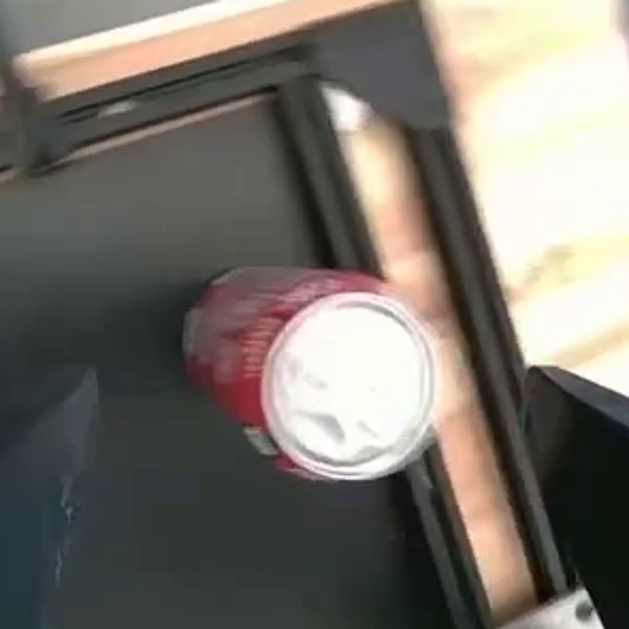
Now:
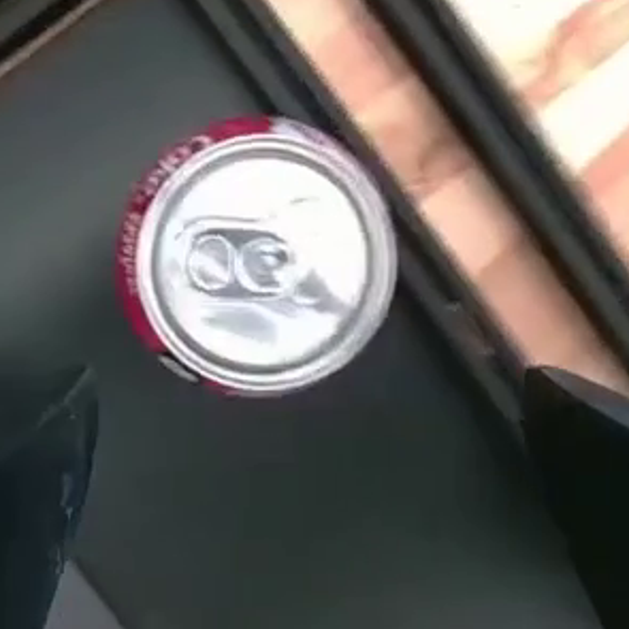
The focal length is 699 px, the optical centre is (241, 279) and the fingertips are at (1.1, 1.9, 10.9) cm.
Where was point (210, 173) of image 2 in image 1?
[336, 309]
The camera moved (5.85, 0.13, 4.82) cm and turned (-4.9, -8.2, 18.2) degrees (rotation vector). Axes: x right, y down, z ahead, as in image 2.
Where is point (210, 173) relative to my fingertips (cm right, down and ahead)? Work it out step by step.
Match in image 1: (336, 309)
Lens distortion: small
Without the rotation = (336, 309) rotated by (4.9, 8.2, -18.2) degrees = (435, 202)
Shift in x = 435 − 210 = 225 px
Pixels from centre = 435 − 241 = 194 px
Depth = (focal length × move right − pixels from centre × move ahead) ÷ shift = (699 × 5.85 − 194 × 4.82) ÷ 225 = (4089.15 − 935.08) ÷ 225 = 3154.07 ÷ 225 = 14.0 cm
Right of the camera = (x − centre x) × depth ÷ focal length = (210 − 241) × 14.0 ÷ 699 = -0.6 cm
Down from the camera = (y − centre y) × depth ÷ focal length = (173 − 279) × 14.0 ÷ 699 = -2.1 cm
Offset = (right, down, depth) − fingertips = (-0.6, -2.1, 14.0) − (1.1, 1.9, 10.9) = (-1.7, -4.0, 3.1) cm
Between the fingers? no
